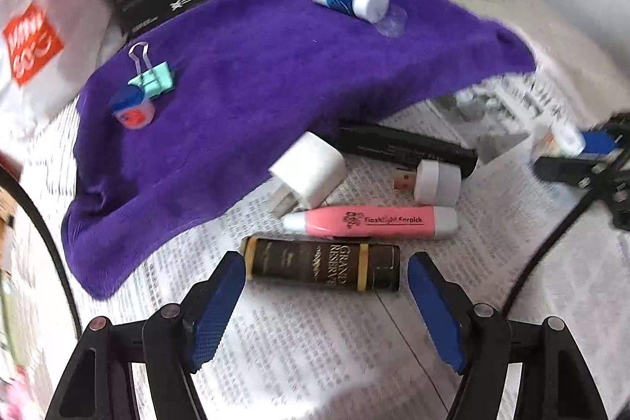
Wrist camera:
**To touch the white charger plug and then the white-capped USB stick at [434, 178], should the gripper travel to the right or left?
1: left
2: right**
2

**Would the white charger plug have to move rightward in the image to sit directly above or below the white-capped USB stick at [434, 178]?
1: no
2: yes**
2

